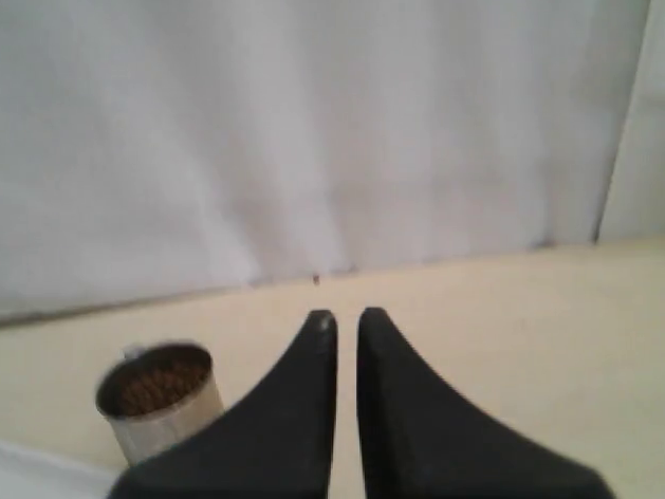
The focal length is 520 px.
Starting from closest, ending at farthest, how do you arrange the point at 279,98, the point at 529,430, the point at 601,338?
the point at 529,430 < the point at 601,338 < the point at 279,98

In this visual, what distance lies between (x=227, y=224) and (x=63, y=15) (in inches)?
10.14

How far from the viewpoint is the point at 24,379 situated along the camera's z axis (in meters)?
0.52

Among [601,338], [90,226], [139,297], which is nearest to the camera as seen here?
[601,338]

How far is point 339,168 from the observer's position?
0.58m

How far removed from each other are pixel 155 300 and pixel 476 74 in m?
0.44

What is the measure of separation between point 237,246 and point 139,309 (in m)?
0.14

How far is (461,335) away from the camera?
502mm

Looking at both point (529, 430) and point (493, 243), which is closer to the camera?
point (529, 430)

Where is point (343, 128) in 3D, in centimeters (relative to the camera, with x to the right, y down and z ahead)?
(1.1, -13.0, 55.4)

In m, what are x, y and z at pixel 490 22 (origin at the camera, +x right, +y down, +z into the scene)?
(0.157, -0.227, 0.516)

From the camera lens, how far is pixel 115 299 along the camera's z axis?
24.47 inches

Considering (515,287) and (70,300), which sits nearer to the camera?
(515,287)

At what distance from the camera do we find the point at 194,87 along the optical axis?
0.52 m

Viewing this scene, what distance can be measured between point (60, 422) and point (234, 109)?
33.1cm

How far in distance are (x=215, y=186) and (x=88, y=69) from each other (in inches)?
6.55

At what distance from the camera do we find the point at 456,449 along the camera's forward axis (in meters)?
0.06

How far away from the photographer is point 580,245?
62.8cm

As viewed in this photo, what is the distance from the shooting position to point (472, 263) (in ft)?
2.03

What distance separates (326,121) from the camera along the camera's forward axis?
548mm

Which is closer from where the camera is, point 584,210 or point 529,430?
point 529,430

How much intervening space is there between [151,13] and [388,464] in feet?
1.69

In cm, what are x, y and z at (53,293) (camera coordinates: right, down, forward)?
(-32.1, 5.0, 60.6)
